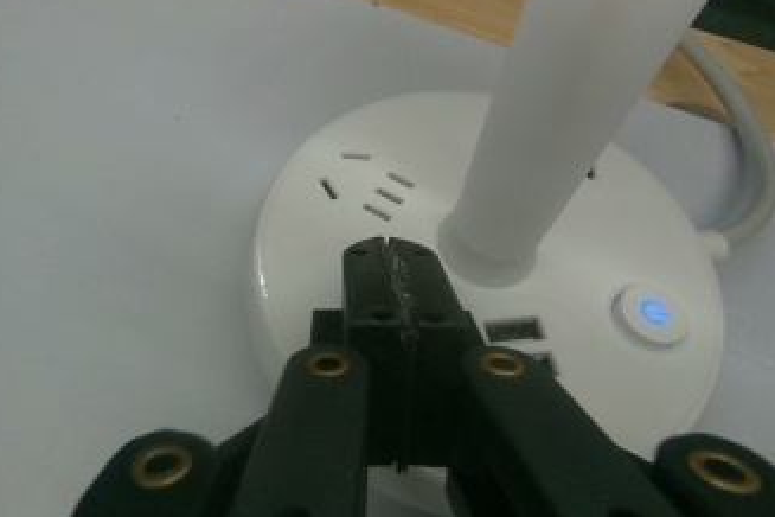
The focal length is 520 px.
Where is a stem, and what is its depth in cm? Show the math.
Location: (565, 103)
Endpoints: (507, 52), (617, 126)
Span in pixels = sqrt((617 - 507)**2 + (126 - 52)**2) = 133 px
True span ~ 2.2 cm
Distance from the camera = focal length * true span / span in pixels = 520 * 2.2 / 133 = 8.6 cm
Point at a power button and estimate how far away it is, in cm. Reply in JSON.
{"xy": [650, 314], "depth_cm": 11.9}
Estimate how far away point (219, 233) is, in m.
0.163
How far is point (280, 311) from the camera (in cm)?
11.8
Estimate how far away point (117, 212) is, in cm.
16.6
